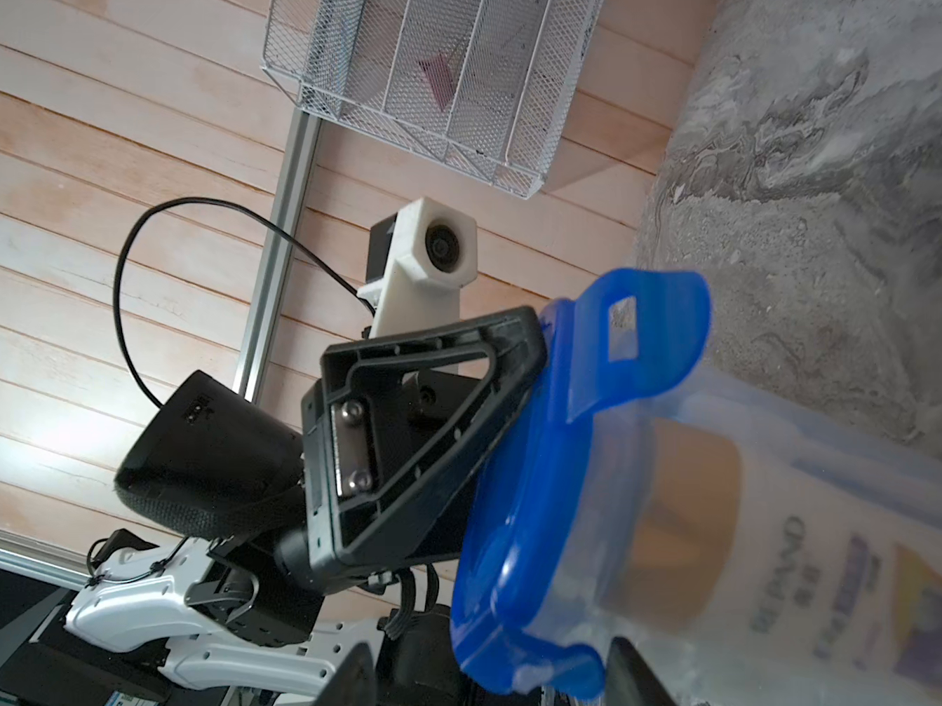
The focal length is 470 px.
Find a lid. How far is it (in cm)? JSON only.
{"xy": [626, 348], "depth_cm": 9.1}
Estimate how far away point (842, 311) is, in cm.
21.8
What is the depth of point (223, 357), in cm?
64.5
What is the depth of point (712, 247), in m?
0.369
